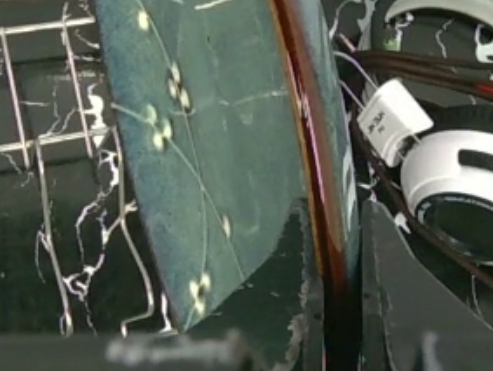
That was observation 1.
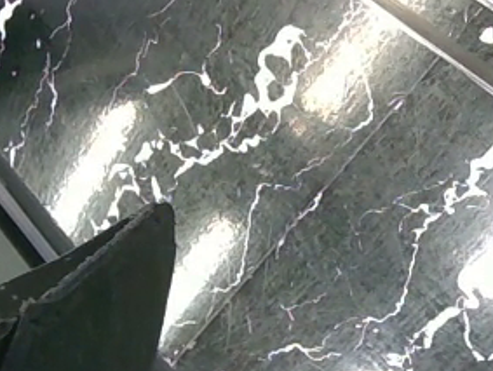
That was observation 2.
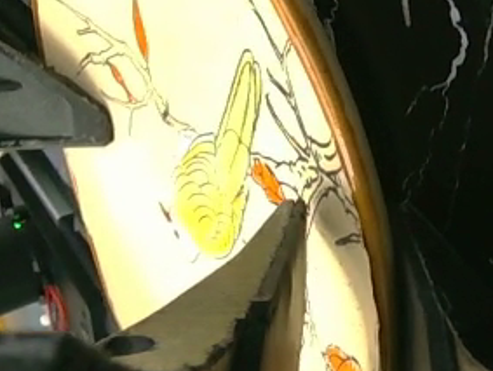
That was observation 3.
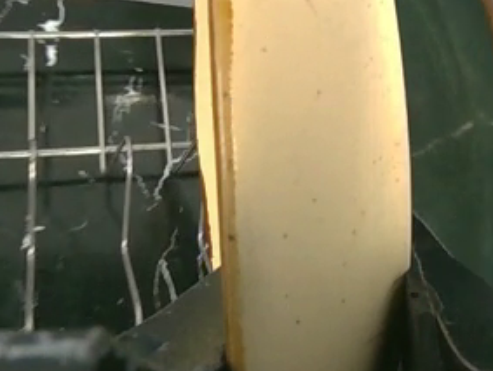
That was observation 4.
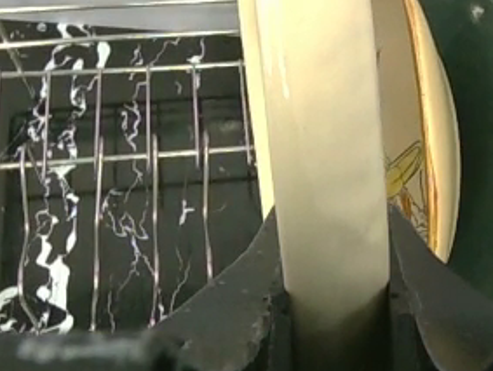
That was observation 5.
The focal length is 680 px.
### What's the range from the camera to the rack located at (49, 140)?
It's about 458 millimetres away.

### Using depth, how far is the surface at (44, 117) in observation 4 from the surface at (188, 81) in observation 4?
They're about 75 millimetres apart.

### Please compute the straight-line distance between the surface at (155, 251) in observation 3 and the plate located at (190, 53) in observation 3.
Best guess: 95 millimetres.

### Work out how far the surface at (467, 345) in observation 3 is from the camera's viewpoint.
Estimated at 72 millimetres.

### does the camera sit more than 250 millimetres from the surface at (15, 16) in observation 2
Yes.

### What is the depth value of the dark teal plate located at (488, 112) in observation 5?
I'd say 249 millimetres.

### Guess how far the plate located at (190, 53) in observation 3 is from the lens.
Close to 199 millimetres.

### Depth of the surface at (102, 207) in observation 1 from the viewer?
Around 382 millimetres.

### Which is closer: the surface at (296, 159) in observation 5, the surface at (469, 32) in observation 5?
Pretty sure it's the surface at (296, 159) in observation 5.

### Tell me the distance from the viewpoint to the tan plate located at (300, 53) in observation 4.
Depth: 75 millimetres.

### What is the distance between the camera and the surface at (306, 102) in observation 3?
It's roughly 150 millimetres from the lens.

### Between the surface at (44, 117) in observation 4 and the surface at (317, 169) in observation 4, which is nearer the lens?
The surface at (317, 169) in observation 4 is in front.

